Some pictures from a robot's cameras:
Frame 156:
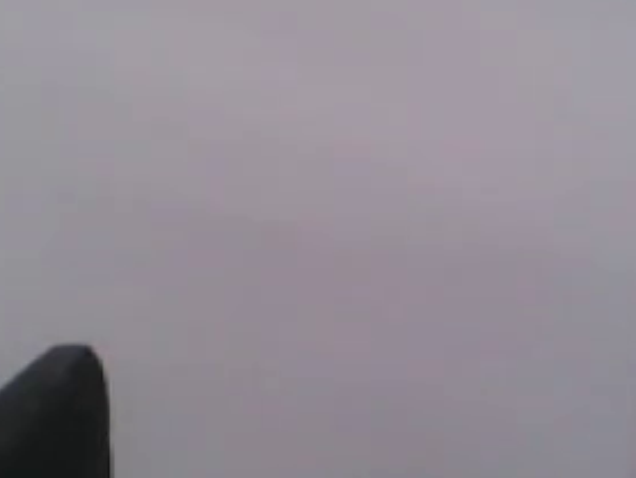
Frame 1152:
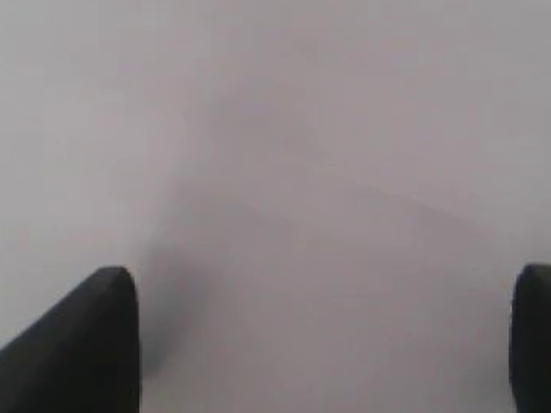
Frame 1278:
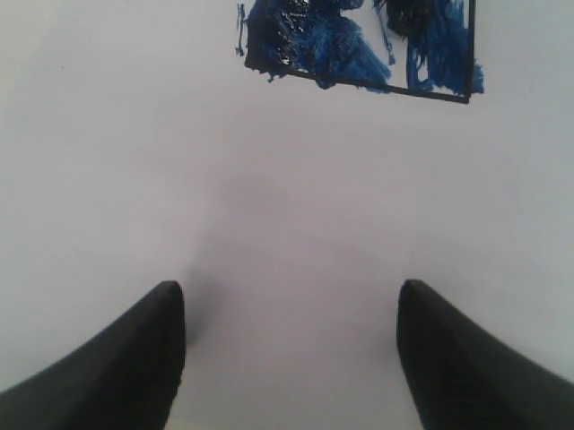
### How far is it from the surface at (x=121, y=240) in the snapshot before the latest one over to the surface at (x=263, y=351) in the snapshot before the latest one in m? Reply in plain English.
About 0.031m apart.

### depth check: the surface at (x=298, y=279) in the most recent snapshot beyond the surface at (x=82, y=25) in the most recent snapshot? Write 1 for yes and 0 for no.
0

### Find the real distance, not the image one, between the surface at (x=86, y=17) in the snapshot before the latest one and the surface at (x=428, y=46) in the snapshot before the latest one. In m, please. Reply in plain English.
Looks like 0.067m.

